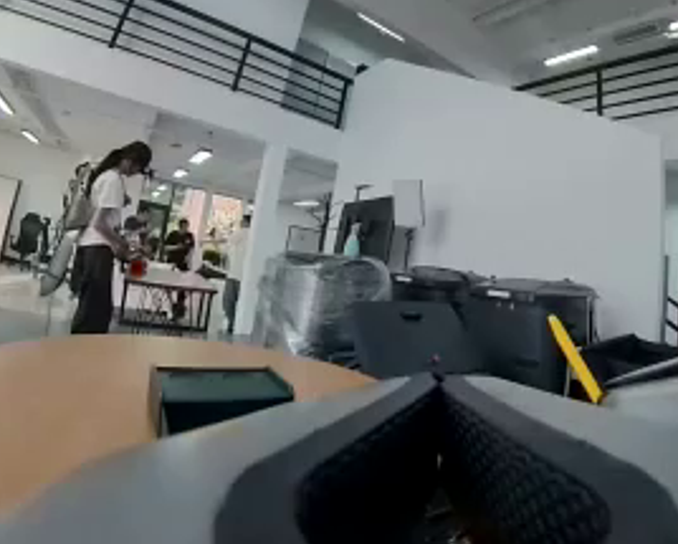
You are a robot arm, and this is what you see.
Estimate the distance from the camera to the surface at column 320, row 373. Use a full sentence.
The distance from the camera to the surface at column 320, row 373 comes out to 1.17 metres.
Which lies at a shorter distance from the camera: the surface at column 550, row 61 or the surface at column 633, row 284? Use a full sentence.
Of the surface at column 550, row 61 and the surface at column 633, row 284, nearest the camera position is the surface at column 633, row 284.
Camera distance of the surface at column 623, row 251? Use a full sentence.
The distance from the camera to the surface at column 623, row 251 comes out to 1.88 metres.
The surface at column 469, row 180 and the surface at column 130, row 125: which one is nearer to the camera? Use a full sentence.
Looking at the surface at column 469, row 180 and the surface at column 130, row 125, the camera sits closer to the surface at column 469, row 180.
I'd like the distance from the camera to the surface at column 312, row 125. Use a full sentence.
The surface at column 312, row 125 is at a depth of 4.86 metres.
